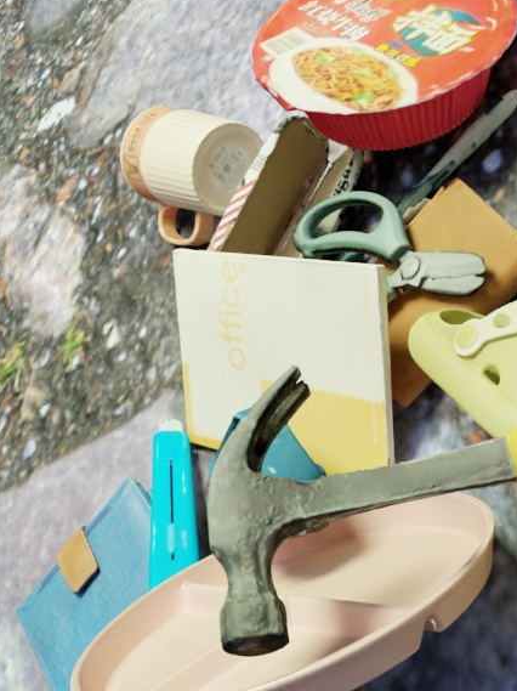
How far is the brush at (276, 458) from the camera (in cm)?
68.3
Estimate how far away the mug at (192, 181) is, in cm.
93.7
